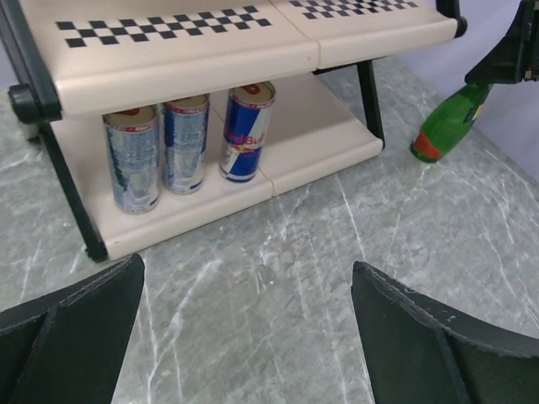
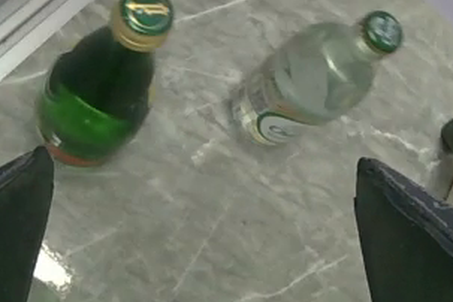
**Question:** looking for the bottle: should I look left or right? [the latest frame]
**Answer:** right

